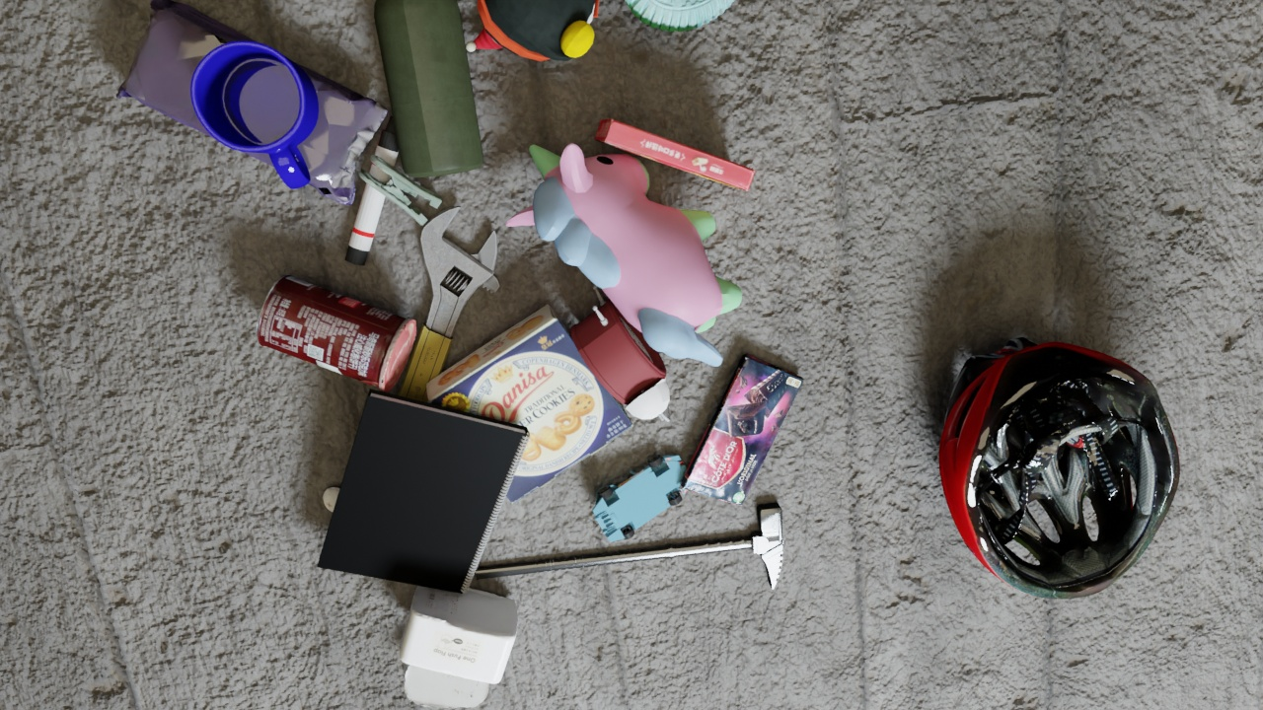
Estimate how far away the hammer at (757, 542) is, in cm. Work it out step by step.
Edges: (481, 565), (780, 575)
Actual size across the view ≈ 31.5 cm
Size in pixels = √((780 − 481)² + (575 − 565)²) = 299 px
Focal length ≈ 910 px
Depth = focal length × actual size / size in pixels = 910 × 31.5 / 299 = 95.9 cm
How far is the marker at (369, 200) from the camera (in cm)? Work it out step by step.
Edges: (392, 118), (350, 263)
Actual size across the view ≈ 13.7 cm
Size in pixels = √((392 − 350)² + (263 − 118)²) = 151 px
Depth = focal length × actual size / size in pixels = 910 × 13.7 / 151 = 82.6 cm
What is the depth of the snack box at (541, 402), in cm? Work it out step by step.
Edges: (482, 344), (571, 466)
Actual size across the view ≈ 14.5 cm
Size in pixels = √((571 − 482)² + (466 − 344)²) = 151 px
Depth = focal length × actual size / size in pixels = 910 × 14.5 / 151 = 87.4 cm
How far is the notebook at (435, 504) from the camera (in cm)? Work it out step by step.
Edges: (441, 408), (398, 582)
Actual size across the view ≈ 17.0 cm
Size in pixels = √((441 − 398)² + (582 − 408)²) = 179 px
Depth = focal length × actual size / size in pixels = 910 × 17.0 / 179 = 86.4 cm
